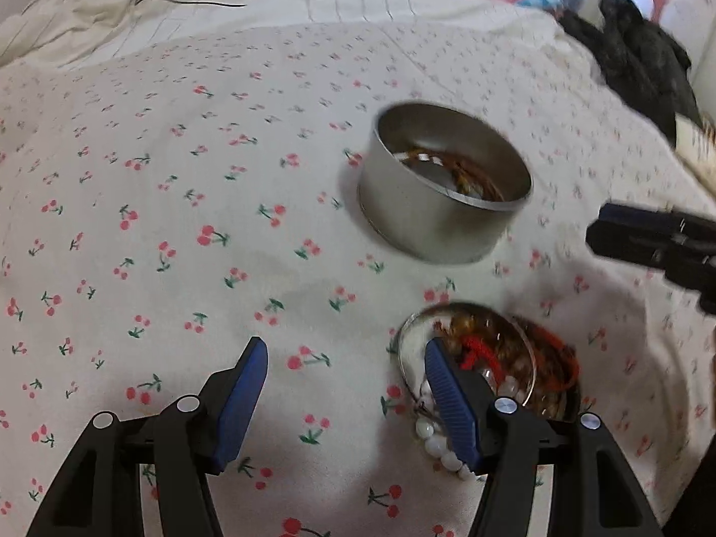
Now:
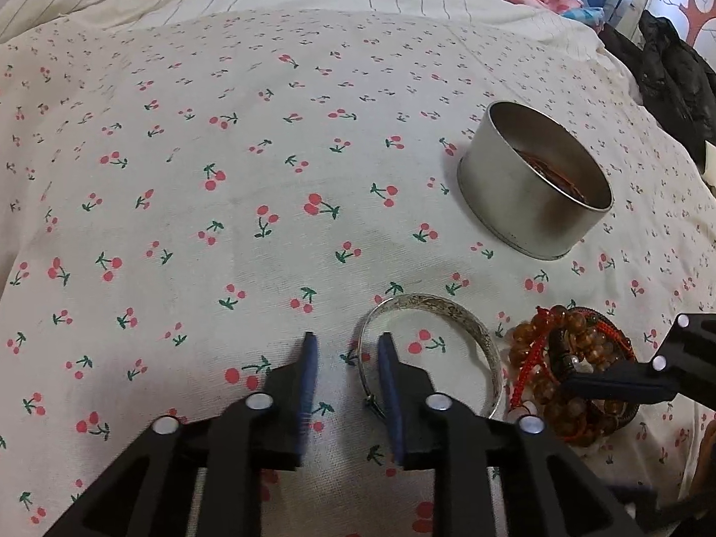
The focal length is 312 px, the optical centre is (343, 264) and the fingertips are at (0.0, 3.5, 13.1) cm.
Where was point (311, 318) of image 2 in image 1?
[201, 338]
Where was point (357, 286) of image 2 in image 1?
[242, 308]
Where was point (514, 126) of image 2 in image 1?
[429, 125]
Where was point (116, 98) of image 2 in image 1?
[60, 143]
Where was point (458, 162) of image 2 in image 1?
[361, 171]
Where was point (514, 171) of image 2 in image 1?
[399, 177]
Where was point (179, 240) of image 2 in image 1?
[101, 277]
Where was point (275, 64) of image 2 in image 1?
[191, 97]
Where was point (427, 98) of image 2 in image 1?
[342, 109]
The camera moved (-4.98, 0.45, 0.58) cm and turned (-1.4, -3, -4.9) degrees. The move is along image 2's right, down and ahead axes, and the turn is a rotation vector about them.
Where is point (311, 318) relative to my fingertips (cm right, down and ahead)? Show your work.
Same point in image 1: (201, 338)
Lens distortion: too large to triangulate
Estimated depth ≈ 13.0 cm
Right of the camera = (x − centre x) × depth ÷ focal length = (311 − 343) × 13.0 ÷ 312 = -1.3 cm
Down from the camera = (y − centre y) × depth ÷ focal length = (318 − 264) × 13.0 ÷ 312 = 2.2 cm
From the fingertips = (right, down, depth) − fingertips = (-1.3, 2.2, 13.0) − (0.0, 3.5, 13.1) = (-1.3, -1.3, -0.1) cm
Would closing now pinch that exact spot? maybe
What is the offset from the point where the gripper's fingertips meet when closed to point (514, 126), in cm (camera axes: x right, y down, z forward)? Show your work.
Same point in image 1: (429, 125)
Lens distortion: too large to triangulate
Estimated depth ≈ 18.3 cm
Right of the camera ≈ 12.2 cm
Down from the camera ≈ -9.8 cm
From the fingertips = (right, down, depth) − fingertips = (12.2, -9.8, 18.3) − (0.0, 3.5, 13.1) = (12.2, -13.3, 5.2) cm
Would closing now pinch that exact spot? no
